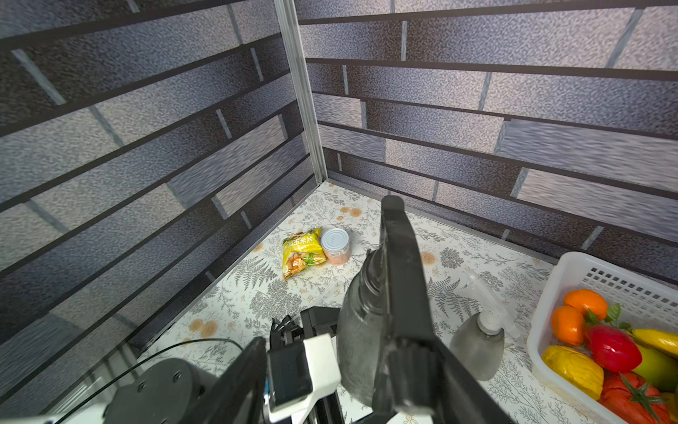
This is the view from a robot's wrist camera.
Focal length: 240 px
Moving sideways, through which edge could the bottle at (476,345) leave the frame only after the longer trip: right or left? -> left
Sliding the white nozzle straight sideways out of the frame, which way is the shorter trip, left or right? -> right
